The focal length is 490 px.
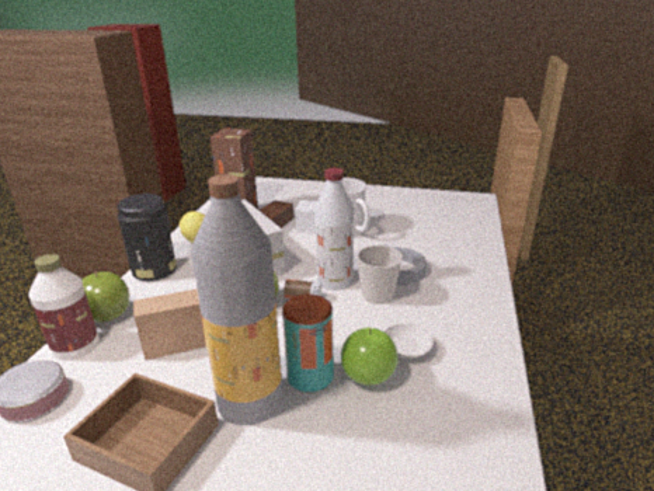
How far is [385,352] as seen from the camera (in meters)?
0.643

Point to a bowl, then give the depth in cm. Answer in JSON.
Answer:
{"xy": [410, 340], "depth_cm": 75.3}

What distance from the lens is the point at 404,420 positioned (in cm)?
62.1

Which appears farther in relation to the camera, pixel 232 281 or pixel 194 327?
pixel 194 327

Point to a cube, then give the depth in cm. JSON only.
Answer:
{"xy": [306, 216], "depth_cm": 107.0}

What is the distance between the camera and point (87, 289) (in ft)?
2.533

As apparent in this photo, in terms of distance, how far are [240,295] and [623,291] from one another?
2363 mm

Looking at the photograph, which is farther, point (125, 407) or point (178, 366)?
point (178, 366)

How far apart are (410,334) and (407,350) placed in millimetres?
34

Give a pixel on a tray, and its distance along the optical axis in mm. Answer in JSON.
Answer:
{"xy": [143, 434], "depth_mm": 605}

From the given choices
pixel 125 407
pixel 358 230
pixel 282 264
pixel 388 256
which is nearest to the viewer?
pixel 125 407

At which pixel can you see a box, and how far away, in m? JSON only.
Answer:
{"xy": [169, 323], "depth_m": 0.713}

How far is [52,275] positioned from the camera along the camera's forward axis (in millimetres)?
687

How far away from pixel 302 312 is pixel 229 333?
0.108 meters

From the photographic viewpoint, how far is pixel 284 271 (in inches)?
36.75

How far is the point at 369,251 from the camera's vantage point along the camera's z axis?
0.863 metres

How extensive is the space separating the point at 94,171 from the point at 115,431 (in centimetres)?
168.4

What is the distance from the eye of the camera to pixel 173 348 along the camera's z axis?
2.409 feet

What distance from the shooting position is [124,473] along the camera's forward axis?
0.534 meters

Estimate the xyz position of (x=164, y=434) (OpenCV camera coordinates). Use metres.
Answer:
(-0.199, 0.232, 0.605)

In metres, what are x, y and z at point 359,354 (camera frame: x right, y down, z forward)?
(0.043, 0.143, 0.640)
